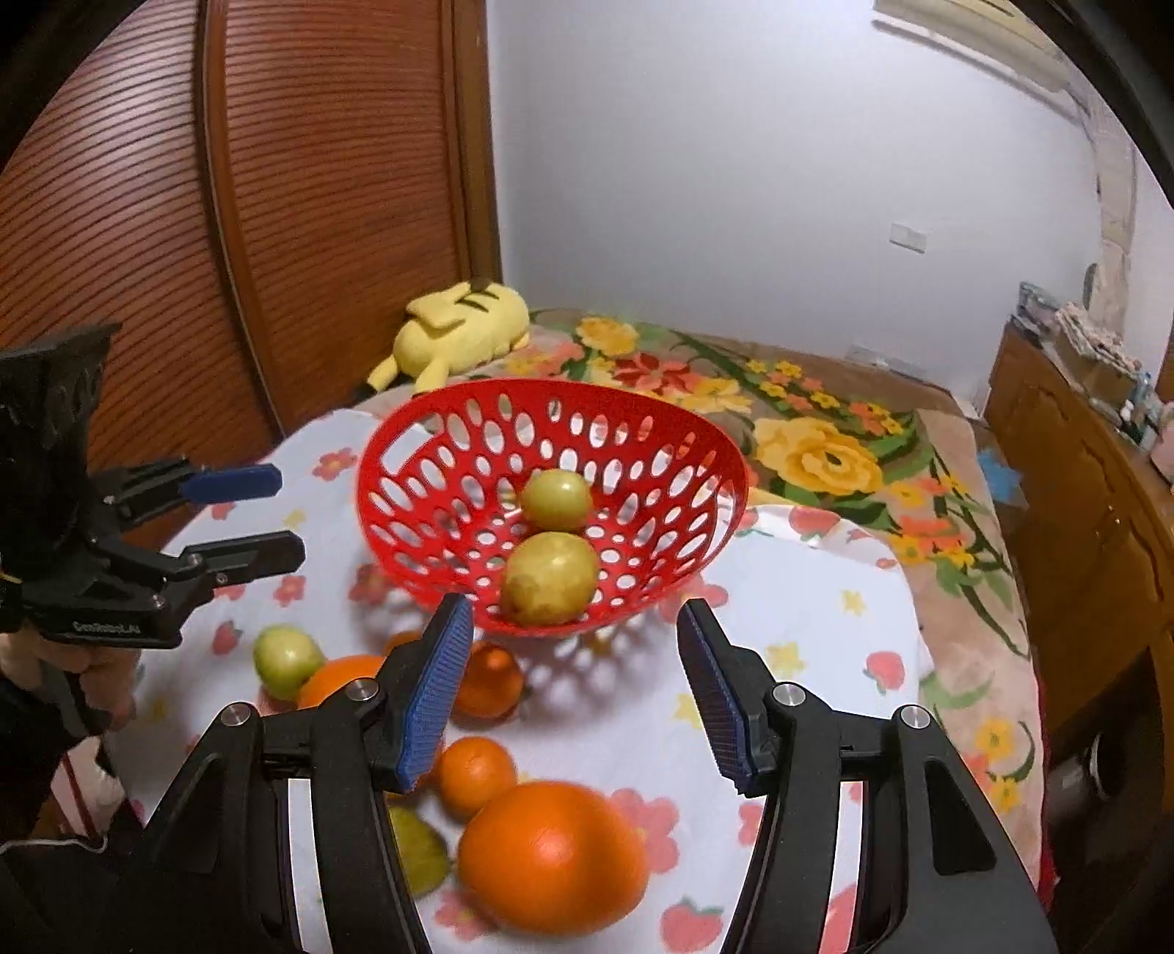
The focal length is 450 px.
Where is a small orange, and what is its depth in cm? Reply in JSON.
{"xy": [475, 770], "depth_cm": 18.6}
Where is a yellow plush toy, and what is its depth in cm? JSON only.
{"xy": [467, 326], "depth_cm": 102.9}
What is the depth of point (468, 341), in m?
1.029
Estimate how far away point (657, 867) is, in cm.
17.3
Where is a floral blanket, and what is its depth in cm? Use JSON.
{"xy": [878, 448], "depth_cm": 88.3}
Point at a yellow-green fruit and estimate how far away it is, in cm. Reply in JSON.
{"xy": [552, 571], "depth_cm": 26.1}
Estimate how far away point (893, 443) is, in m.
0.897
